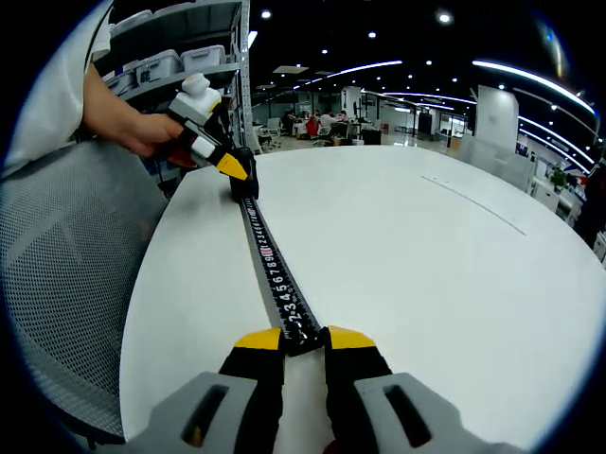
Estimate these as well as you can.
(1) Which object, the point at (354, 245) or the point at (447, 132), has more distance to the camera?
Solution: point at (447, 132)
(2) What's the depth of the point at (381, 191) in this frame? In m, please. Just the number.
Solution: 0.34
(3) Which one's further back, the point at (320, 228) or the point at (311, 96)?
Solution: point at (311, 96)
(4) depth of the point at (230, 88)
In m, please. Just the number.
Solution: 1.25
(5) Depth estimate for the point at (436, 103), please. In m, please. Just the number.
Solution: 4.52
